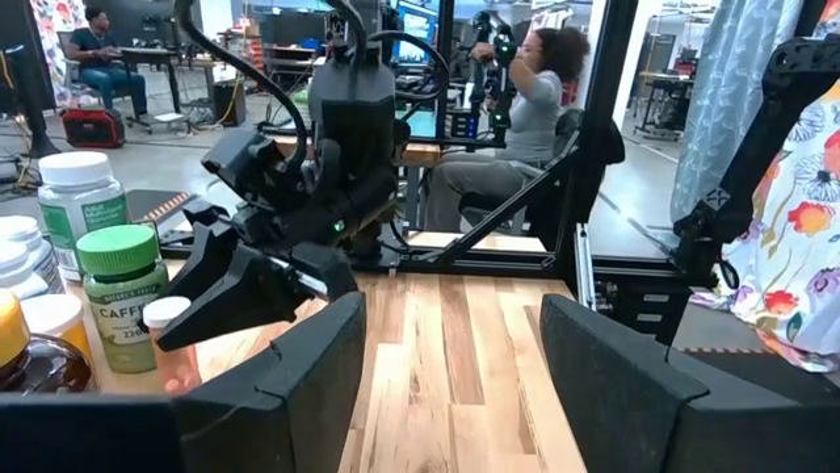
Q1. How far do I need to slide sideways to line up with the amber jar seen at (45, 367)?
A1. left 15.4 cm

Q2. The cap seen at (118, 248), left of the hand or right of it?
A2. left

Q3. What's the image-vertical offset of the amber jar seen at (45, 367) from the gripper's line in the wrist camera?
A3. down 4.5 cm

Q4. How far should I advance the hand so its fingertips are level with the cap seen at (118, 248)?
A4. roughly 18.9 cm

Q5. How far away from the viewer does the amber jar seen at (45, 367) sit?
A5. roughly 16.0 cm

